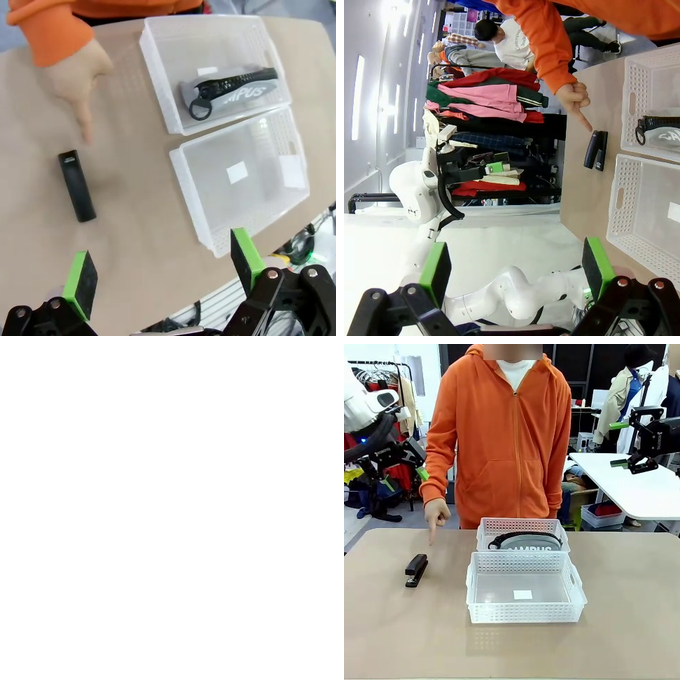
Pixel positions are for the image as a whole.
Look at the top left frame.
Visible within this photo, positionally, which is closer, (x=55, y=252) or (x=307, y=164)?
(x=55, y=252)

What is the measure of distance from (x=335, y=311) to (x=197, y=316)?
69.2 centimetres

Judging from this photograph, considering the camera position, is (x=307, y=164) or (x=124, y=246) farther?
(x=307, y=164)

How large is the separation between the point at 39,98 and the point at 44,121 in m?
0.04

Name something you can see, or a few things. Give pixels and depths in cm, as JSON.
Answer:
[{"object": "stapler", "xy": [76, 184], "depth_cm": 36.5}]

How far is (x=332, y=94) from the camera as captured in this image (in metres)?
0.70

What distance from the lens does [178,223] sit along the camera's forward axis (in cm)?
48.2

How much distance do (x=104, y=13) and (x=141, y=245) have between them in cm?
48.4

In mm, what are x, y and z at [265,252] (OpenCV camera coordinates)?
(244, 209, 577)

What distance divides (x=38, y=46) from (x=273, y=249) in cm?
64.6

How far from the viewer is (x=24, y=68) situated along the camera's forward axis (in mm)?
368

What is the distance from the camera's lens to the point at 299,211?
622 mm

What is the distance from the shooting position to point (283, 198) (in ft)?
1.82

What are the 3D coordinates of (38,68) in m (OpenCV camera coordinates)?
(-0.222, -0.174, 0.379)

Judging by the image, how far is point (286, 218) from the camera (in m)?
0.60

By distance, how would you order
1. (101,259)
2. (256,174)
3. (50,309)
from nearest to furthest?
(50,309)
(101,259)
(256,174)

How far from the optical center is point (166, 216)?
473 mm

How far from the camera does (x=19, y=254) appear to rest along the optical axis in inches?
14.46
